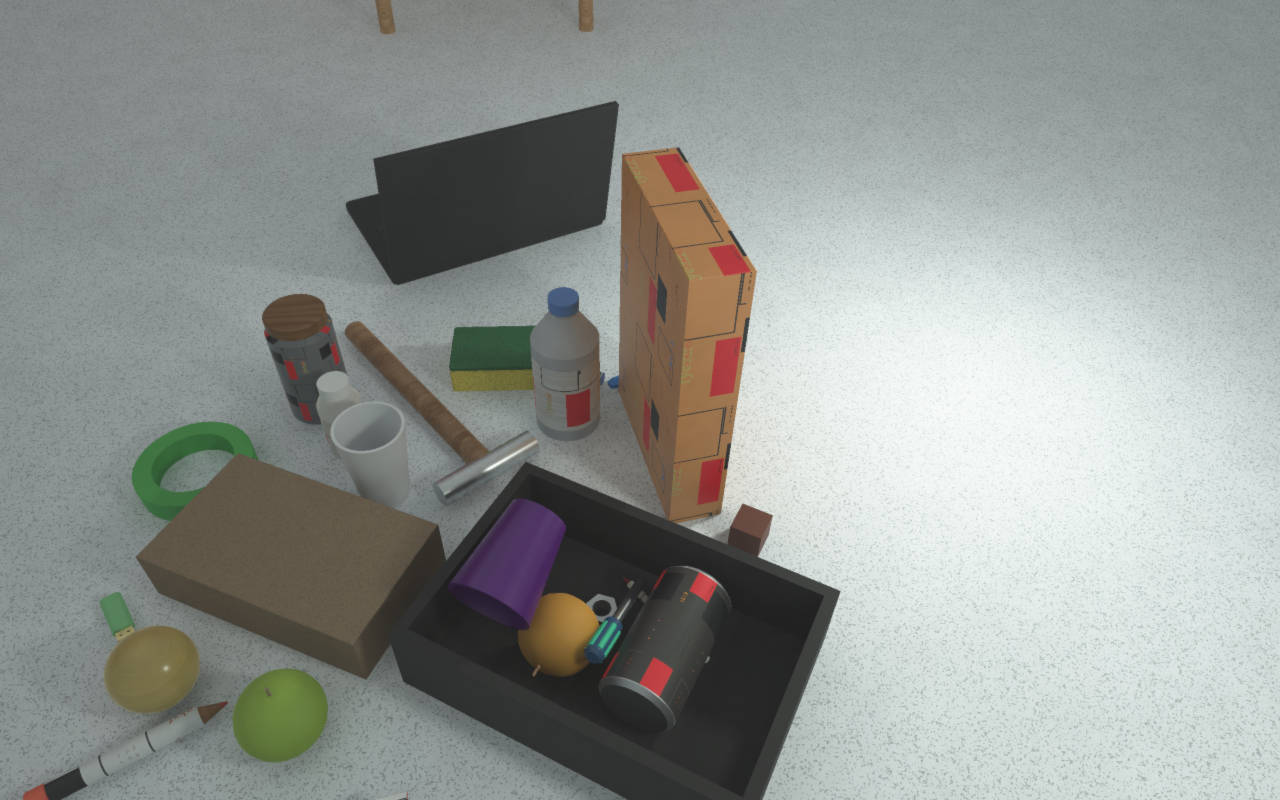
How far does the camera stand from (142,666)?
2.156 ft

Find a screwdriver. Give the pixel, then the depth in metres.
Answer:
[611,627], 0.697 metres

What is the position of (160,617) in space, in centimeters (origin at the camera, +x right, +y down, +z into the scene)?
(-41.8, 18.9, 75.8)

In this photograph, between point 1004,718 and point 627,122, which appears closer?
point 1004,718

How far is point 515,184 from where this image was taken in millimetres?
1073

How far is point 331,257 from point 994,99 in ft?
3.778

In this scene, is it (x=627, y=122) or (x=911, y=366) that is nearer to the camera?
(x=911, y=366)

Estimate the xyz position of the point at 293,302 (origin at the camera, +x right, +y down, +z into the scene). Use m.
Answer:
(-0.344, -0.097, 0.863)

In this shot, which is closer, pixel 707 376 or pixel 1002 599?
pixel 707 376

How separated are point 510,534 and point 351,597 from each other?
149 millimetres

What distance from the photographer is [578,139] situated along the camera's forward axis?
3.509ft

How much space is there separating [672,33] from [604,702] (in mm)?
1395

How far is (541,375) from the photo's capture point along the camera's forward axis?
0.864 meters

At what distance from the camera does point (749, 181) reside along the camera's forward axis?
4.294 ft

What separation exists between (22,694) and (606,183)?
82.9 cm

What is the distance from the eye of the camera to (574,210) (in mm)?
1163

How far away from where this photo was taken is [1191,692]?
73.4cm

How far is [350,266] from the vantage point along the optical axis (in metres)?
1.129
